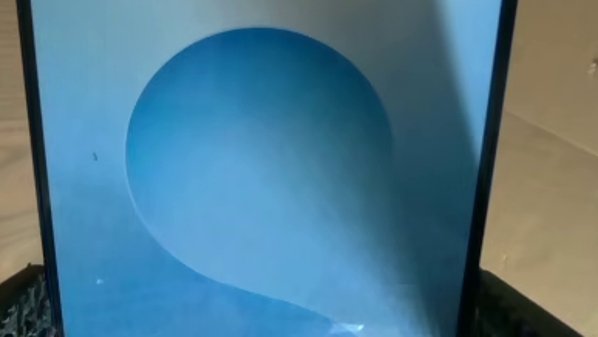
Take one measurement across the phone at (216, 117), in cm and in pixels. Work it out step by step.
True span ≈ 7.4 cm
Edge pixels: (30, 118), (500, 117)
Span in pixels = √((500 − 30)² + (118 − 117)²) = 470 px
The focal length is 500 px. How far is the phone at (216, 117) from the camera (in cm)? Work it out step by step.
Distance = focal length × true span ÷ span in pixels = 500 × 7.4 ÷ 470 = 7.9 cm
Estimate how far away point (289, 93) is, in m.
0.08
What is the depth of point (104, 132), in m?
0.08
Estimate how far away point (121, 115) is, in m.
0.08
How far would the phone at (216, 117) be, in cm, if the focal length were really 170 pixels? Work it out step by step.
Distance = focal length × true span ÷ span in pixels = 170 × 7.4 ÷ 470 = 2.7 cm
